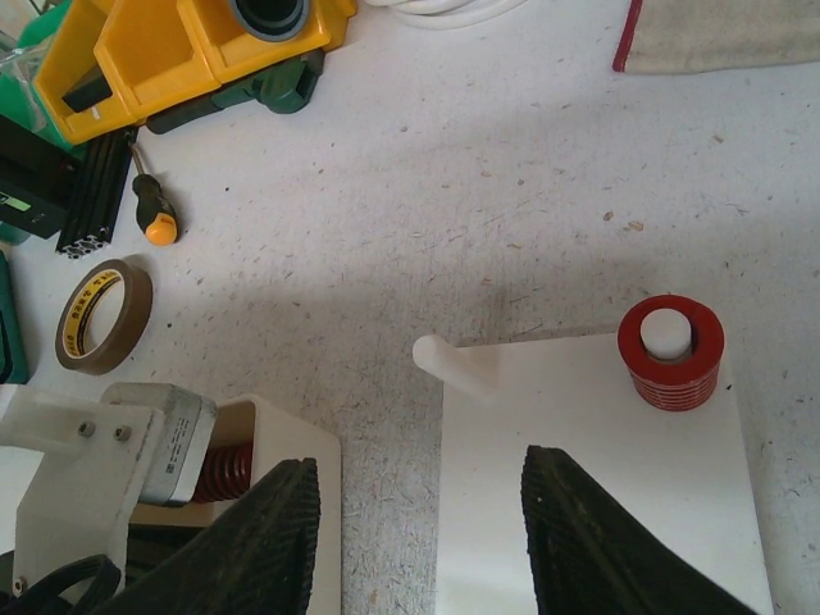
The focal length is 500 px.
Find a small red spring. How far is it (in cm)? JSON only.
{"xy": [223, 481], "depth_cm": 26.1}
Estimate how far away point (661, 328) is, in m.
0.151
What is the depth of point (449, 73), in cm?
33.9
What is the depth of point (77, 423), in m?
0.181
